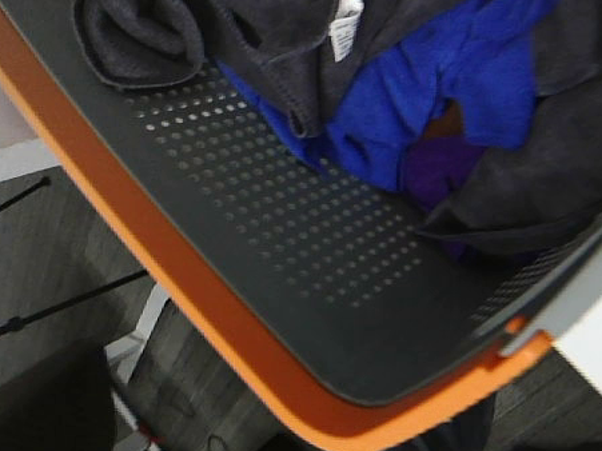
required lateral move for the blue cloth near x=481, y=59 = right
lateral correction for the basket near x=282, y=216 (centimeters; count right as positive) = -5
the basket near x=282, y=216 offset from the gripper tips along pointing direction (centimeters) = 26
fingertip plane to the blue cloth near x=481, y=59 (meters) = 0.24
